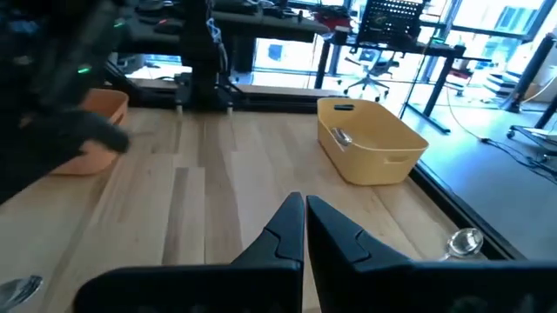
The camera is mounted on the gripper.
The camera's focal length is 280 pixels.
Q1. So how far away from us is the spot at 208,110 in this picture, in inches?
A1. 24.9 in

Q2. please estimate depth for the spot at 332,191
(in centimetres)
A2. 44.9 cm

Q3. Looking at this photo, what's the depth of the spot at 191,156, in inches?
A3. 18.6 in

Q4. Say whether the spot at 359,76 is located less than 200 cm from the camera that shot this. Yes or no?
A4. no

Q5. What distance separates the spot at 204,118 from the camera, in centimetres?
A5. 60.1 cm

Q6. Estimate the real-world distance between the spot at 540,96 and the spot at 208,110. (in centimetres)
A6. 488.7 cm

